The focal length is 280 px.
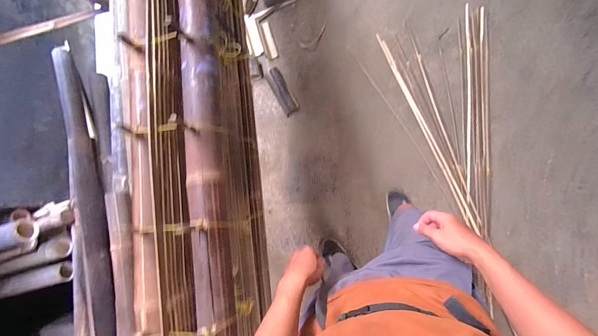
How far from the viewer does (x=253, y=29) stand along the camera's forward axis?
1548 mm

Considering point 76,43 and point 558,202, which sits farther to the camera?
point 76,43

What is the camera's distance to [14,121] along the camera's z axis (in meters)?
1.10

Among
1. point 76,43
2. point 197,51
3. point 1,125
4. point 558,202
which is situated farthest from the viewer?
point 76,43

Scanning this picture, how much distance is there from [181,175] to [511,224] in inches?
56.19

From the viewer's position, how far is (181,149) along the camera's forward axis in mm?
601

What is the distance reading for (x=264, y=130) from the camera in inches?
60.10

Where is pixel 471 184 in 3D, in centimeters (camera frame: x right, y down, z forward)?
(81.8, 7.9, 133.1)

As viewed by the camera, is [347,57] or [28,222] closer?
[28,222]

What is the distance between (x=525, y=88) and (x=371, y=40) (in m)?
0.77

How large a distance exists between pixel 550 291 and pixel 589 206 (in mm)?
423

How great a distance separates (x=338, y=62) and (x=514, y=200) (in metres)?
1.08

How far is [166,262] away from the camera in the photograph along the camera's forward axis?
0.52m

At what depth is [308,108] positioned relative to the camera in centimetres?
148.6

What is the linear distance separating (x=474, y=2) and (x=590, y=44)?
1.733ft

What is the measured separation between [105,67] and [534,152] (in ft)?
7.04

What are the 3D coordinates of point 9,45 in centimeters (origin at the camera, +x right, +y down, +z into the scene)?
(-110.0, -46.6, 107.0)

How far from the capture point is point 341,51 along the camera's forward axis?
1491 millimetres

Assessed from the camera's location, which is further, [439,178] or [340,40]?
[340,40]

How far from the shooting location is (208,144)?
0.56m

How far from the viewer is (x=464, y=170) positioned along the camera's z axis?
1.34 m

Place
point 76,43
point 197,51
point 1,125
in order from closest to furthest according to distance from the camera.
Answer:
point 197,51 < point 1,125 < point 76,43

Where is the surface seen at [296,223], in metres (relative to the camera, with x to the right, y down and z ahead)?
(-0.014, 0.292, 1.474)
